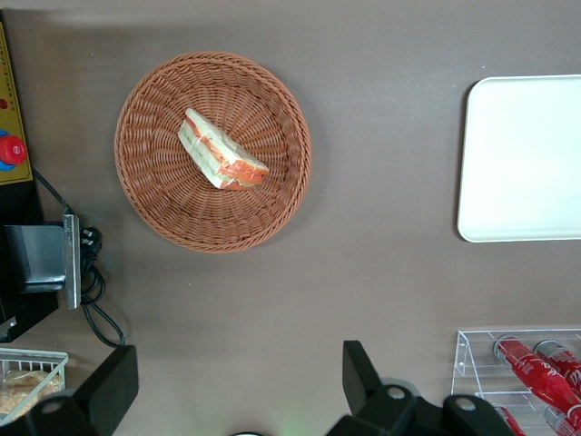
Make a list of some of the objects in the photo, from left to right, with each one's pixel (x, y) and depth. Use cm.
red emergency stop button: [13, 150], 51.0 cm
white plastic basket: [53, 362], 64.9 cm
round wicker basket: [158, 177], 57.2 cm
wrapped sandwich: [222, 161], 45.8 cm
clear plastic bin: [477, 371], 67.3 cm
white rectangular tray: [521, 173], 58.2 cm
red bottle: [546, 382], 54.2 cm

